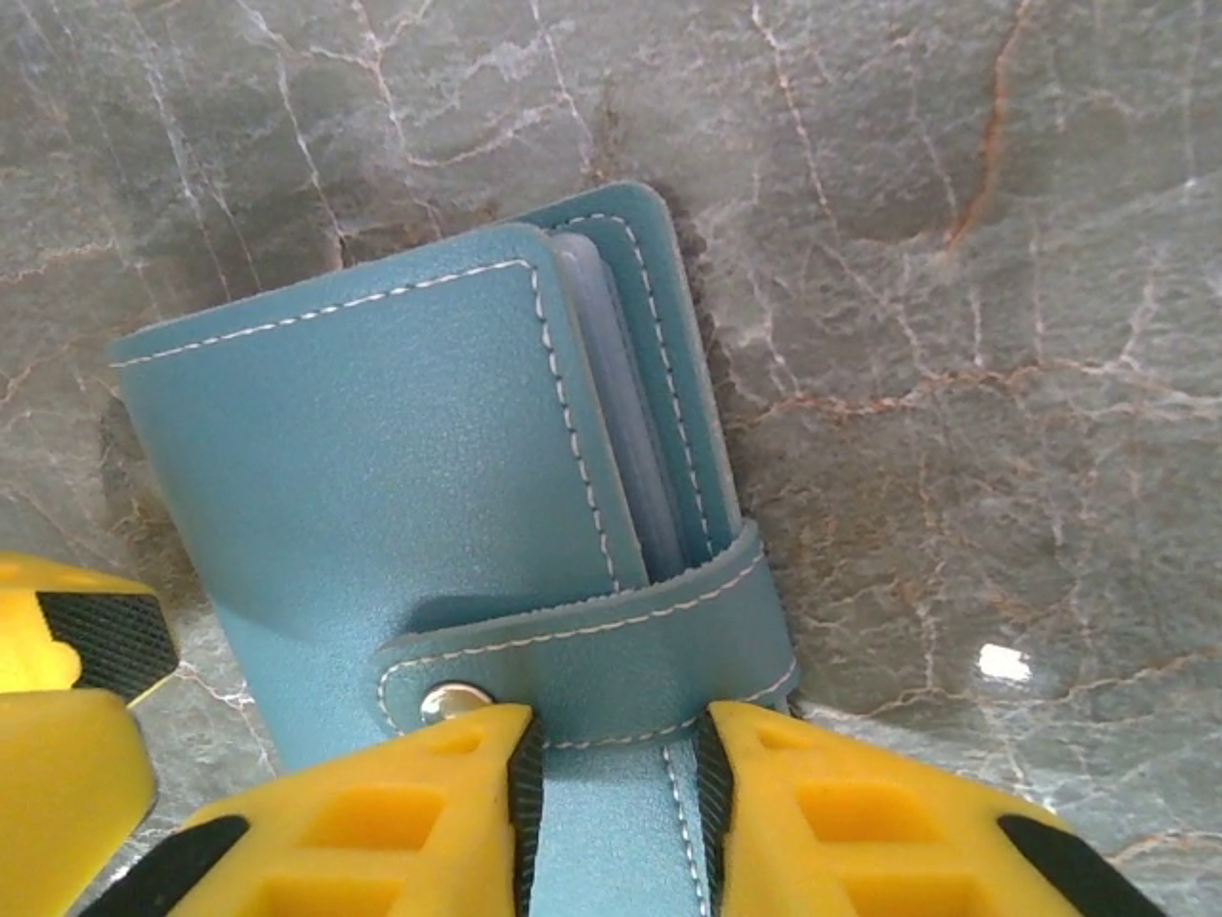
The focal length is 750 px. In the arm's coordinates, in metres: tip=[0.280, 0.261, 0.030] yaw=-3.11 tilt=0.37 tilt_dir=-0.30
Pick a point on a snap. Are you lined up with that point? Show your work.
Snap: at (453, 702)
Spot straight below the gripper: (621, 733)
Error right in the picture ≈ -0.019 m
Error up in the picture ≈ 0.006 m
Picture right, in the arm's axes = (cos(yaw), sin(yaw)) = (cos(-3.11), sin(-3.11)) = (-1.000, -0.032)
Picture up, in the arm's axes = (-sin(yaw), cos(yaw)) = (0.032, -1.000)
Move = error right × picture right + error up × picture up = -0.019 × (-1.000, -0.032) + 0.006 × (0.032, -1.000) = (0.019, -0.005) m
New position = tip + move = (0.280, 0.261) + (0.019, -0.005) = (0.299, 0.256) m
Length of the move = √(0.019² + (-0.005)²) = 0.01965 m
Lined up (within 0.02 m)? 0.01965 < 0.02, so yes
